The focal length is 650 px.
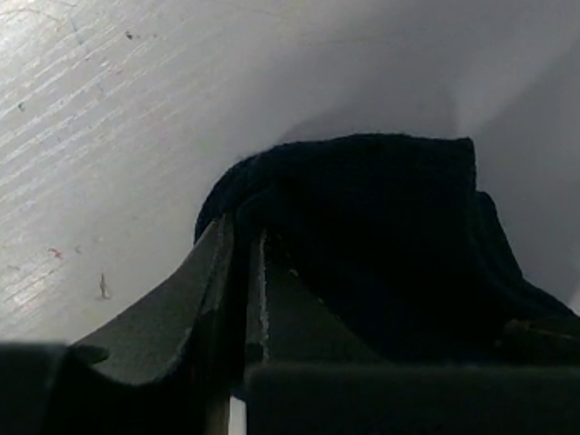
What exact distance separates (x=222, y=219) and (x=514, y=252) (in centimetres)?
7.4

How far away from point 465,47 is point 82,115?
0.087 m

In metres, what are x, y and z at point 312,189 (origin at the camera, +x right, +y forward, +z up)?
(0.005, 0.145, 0.006)

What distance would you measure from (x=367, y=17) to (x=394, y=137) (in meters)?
0.028

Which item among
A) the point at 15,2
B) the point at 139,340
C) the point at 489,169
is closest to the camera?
the point at 139,340

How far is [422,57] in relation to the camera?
0.472 feet

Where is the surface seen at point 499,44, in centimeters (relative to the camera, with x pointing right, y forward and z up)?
(4.7, 14.4, 3.9)

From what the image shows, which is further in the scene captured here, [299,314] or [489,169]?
[489,169]

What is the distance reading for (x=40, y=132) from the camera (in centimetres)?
14.5

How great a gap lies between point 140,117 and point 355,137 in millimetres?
49

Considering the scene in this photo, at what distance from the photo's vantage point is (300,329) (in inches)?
3.44

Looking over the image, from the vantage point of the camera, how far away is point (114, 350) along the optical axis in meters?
0.077

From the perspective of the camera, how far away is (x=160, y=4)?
13.6 cm

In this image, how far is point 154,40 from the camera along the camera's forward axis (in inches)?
5.46

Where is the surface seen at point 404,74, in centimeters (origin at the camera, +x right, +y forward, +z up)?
(2.6, 14.5, 3.2)

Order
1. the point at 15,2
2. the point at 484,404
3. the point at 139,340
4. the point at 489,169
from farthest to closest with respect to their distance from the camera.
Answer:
1. the point at 489,169
2. the point at 15,2
3. the point at 139,340
4. the point at 484,404

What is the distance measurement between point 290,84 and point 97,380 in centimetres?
11.1

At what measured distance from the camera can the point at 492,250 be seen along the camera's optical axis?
15.4 centimetres

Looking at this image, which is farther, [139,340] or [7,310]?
[7,310]

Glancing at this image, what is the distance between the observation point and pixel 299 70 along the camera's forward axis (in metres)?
0.143

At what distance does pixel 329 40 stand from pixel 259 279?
61mm

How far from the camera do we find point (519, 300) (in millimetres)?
151

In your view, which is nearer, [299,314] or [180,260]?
[299,314]
